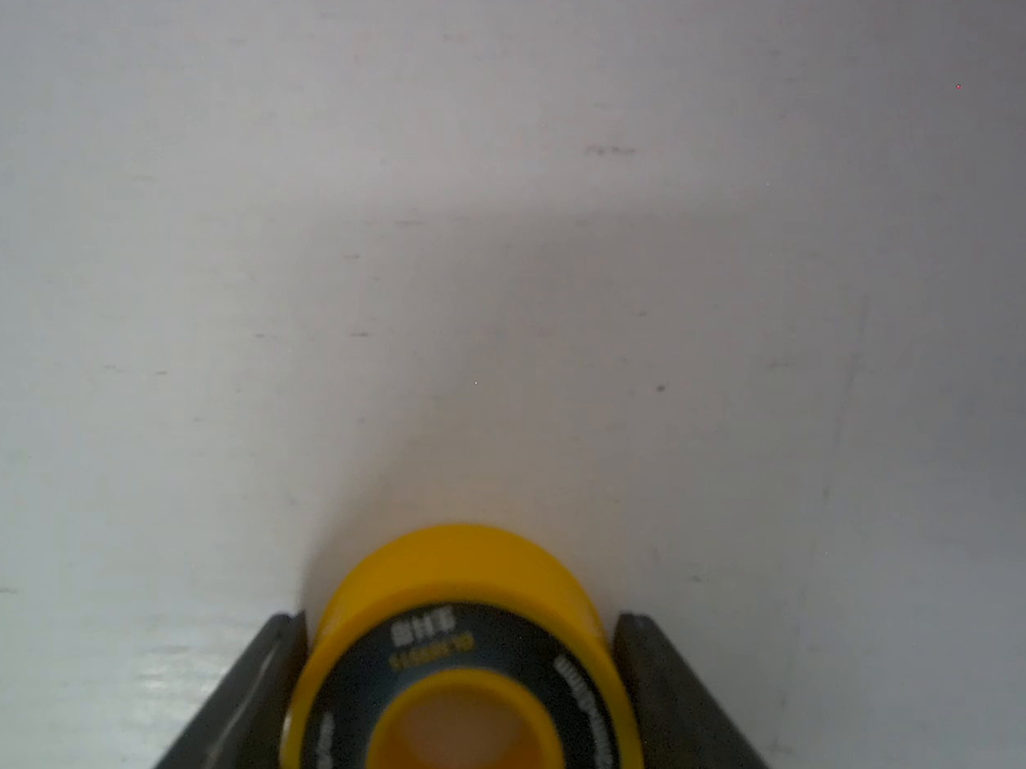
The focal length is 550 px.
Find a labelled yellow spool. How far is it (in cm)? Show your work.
Pixel: (457, 632)
Endpoints: (301, 674), (617, 674)
Apparent size = 617 - 301 = 316 px
Physical size ≈ 4.5 cm
Depth = focal length · physical size / apparent size = 550 · 4.5 / 316 = 7.8 cm
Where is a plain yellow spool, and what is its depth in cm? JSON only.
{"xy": [490, 561], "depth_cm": 8.5}
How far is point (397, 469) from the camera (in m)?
0.098
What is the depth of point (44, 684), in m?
0.101
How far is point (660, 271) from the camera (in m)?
0.095
